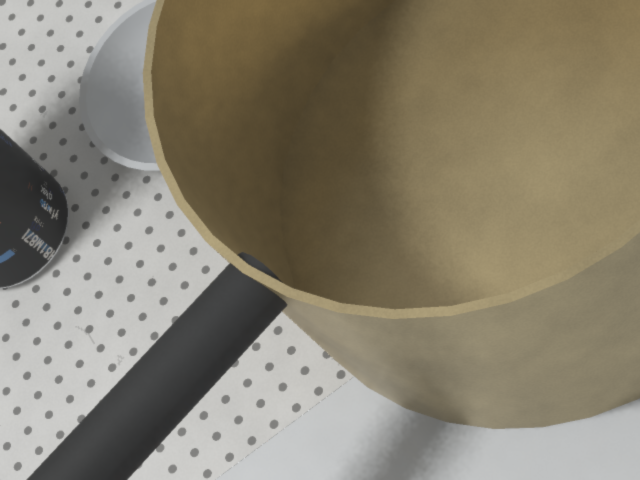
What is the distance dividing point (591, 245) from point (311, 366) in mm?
110

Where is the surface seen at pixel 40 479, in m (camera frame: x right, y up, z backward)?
(-0.081, -0.069, -0.519)

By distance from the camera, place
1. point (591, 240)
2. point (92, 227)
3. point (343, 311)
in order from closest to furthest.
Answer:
1. point (343, 311)
2. point (591, 240)
3. point (92, 227)

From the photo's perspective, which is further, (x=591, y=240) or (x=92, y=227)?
(x=92, y=227)

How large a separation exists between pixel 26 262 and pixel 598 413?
231 mm

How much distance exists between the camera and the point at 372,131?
0.678 meters

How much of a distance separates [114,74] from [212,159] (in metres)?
0.117

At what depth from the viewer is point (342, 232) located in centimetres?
66.5

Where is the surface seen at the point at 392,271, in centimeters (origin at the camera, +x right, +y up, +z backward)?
(2.6, -1.1, -65.1)

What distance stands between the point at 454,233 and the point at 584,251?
4.9 cm

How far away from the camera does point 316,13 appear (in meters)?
0.674

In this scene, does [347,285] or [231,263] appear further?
[347,285]

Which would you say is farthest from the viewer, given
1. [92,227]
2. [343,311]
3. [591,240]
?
[92,227]

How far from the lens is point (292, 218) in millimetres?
675

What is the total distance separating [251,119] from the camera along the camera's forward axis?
0.657 metres

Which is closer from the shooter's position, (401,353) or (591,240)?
(401,353)

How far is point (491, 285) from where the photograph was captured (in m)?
0.636

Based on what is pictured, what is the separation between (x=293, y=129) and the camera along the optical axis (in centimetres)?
68.9

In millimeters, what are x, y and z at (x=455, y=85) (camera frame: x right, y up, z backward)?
(51, 58, -674)

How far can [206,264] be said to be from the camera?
2.245 ft

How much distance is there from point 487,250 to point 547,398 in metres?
0.075

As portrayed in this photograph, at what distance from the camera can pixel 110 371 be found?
68.0 cm

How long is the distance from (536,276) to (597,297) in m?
0.108
